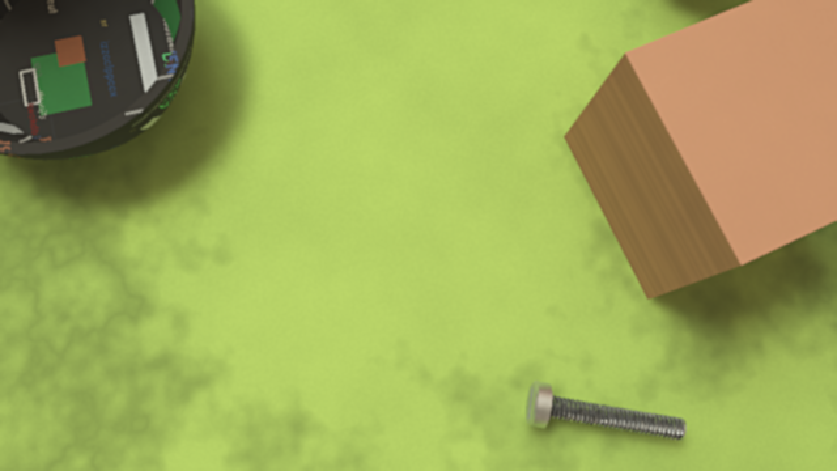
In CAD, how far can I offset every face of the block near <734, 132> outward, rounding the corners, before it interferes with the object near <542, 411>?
3cm.
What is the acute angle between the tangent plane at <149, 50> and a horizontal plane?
0°.
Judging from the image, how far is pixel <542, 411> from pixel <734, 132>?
8cm.
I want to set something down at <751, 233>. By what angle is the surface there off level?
0°.
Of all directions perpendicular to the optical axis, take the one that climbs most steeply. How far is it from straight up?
77°.
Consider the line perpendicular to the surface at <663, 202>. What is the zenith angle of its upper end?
90°.
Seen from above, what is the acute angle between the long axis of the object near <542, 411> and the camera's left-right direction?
10°.
